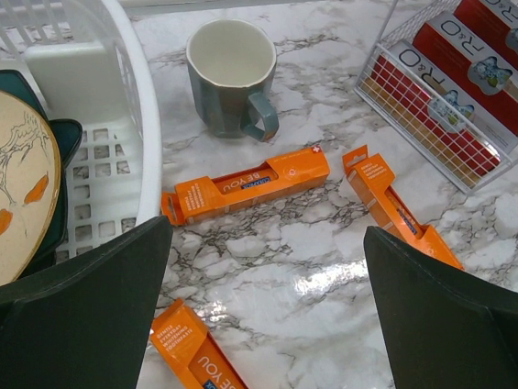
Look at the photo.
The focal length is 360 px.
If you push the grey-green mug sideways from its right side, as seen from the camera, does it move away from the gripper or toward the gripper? away from the gripper
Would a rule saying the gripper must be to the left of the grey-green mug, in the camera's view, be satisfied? no
